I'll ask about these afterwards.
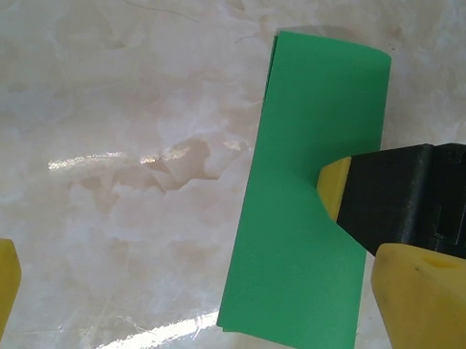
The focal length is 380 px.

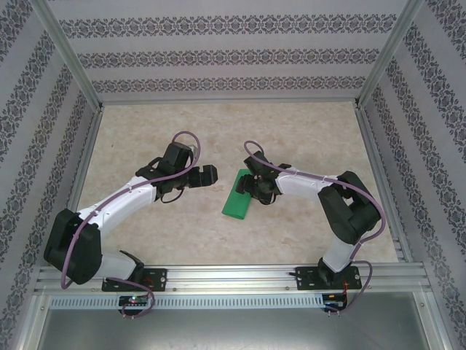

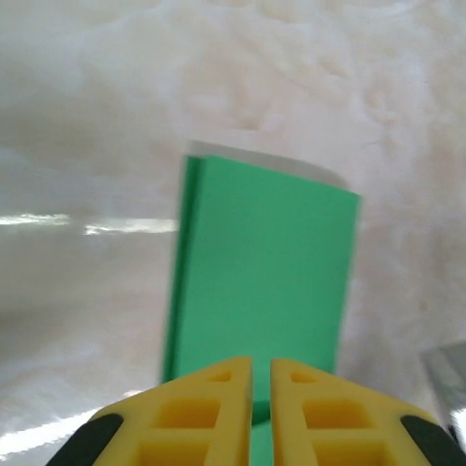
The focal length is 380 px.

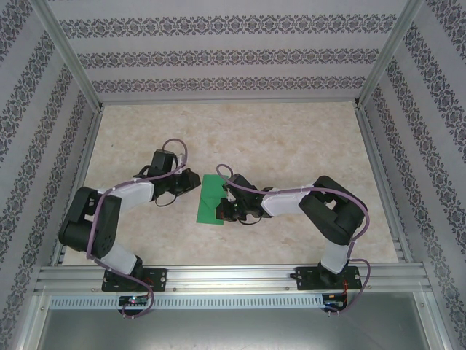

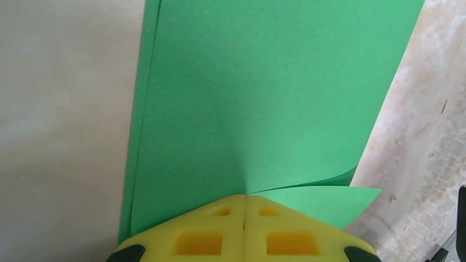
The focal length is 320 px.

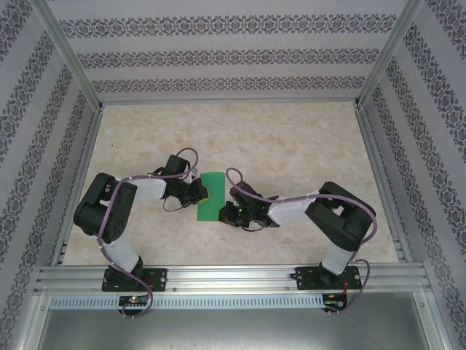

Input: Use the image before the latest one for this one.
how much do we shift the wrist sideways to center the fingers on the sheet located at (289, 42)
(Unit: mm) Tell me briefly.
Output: 11 millimetres right or so.
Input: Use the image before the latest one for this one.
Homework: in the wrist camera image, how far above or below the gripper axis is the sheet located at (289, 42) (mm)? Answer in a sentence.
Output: It's 48 millimetres up.
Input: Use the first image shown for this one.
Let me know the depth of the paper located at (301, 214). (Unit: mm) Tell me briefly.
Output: About 248 millimetres.
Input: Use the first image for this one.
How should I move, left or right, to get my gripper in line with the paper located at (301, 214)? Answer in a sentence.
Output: It's right for the paper located at (301, 214).
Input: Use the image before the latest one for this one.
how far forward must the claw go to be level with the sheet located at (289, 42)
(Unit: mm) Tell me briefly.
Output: Roughly 10 millimetres ahead of the tips.
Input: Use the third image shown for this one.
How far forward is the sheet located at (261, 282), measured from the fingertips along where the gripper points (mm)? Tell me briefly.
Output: Looks like 60 millimetres.
